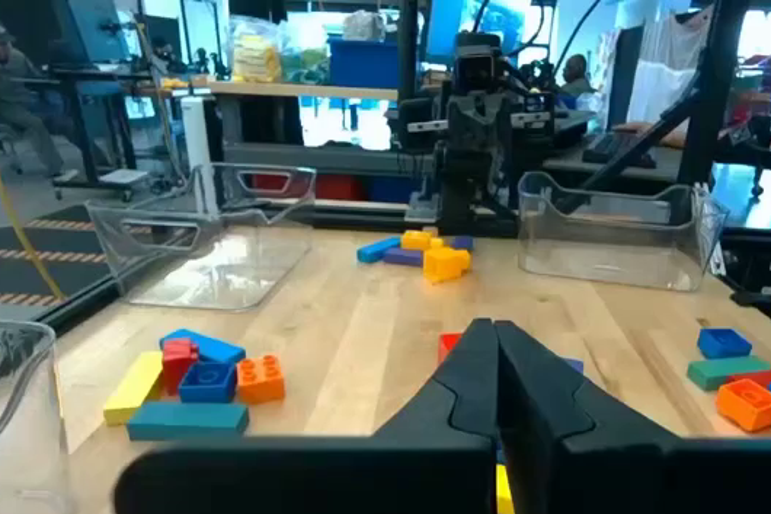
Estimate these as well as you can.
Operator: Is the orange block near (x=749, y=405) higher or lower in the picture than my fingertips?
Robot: lower
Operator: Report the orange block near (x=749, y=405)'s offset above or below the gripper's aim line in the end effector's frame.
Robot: 0.157 m down
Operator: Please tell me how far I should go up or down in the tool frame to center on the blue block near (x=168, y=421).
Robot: 0.148 m down
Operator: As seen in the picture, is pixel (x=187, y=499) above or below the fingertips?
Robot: below
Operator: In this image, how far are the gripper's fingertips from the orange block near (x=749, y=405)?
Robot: 0.326 m
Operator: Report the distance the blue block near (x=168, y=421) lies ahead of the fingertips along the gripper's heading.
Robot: 0.160 m
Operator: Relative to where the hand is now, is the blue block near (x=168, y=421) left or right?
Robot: left
